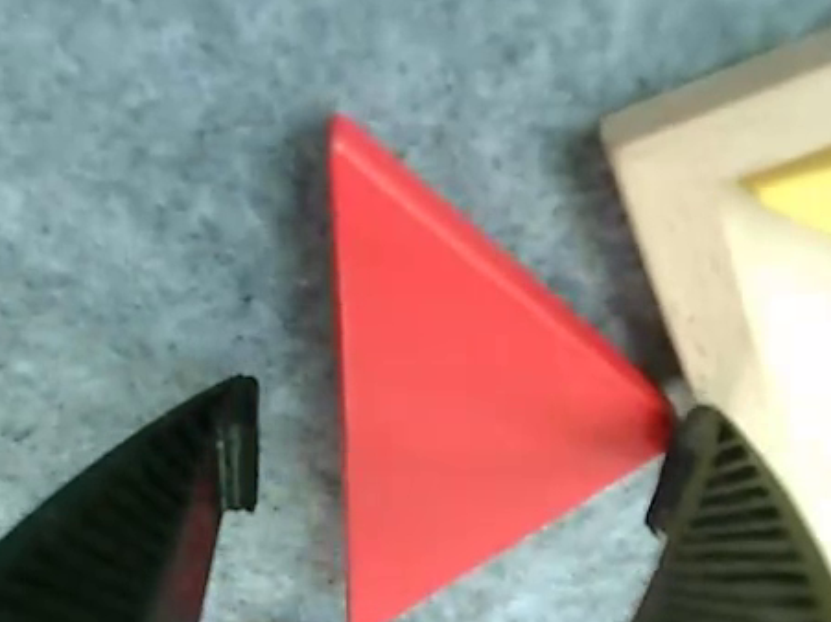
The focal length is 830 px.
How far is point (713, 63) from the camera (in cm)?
9.3
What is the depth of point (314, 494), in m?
0.134
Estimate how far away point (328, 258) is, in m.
0.108
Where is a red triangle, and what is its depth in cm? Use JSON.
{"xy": [492, 411], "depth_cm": 10.9}
